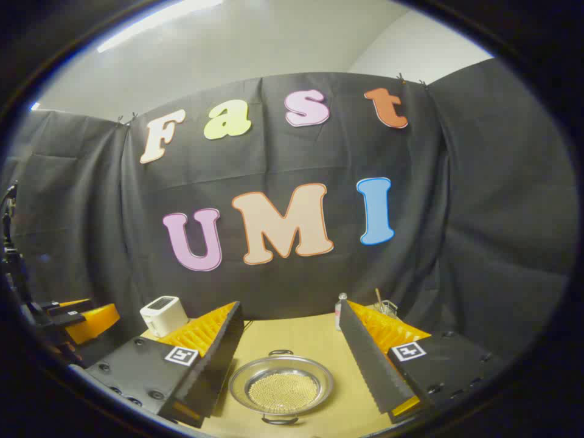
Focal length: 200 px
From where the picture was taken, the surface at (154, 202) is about 741mm away.
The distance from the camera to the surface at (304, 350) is 547mm.
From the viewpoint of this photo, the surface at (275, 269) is 765mm away.
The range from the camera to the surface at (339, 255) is 763mm.
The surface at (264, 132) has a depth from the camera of 729mm.
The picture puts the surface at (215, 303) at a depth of 775mm.
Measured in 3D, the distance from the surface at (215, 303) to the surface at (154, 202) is 602mm.
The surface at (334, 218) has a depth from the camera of 749mm.
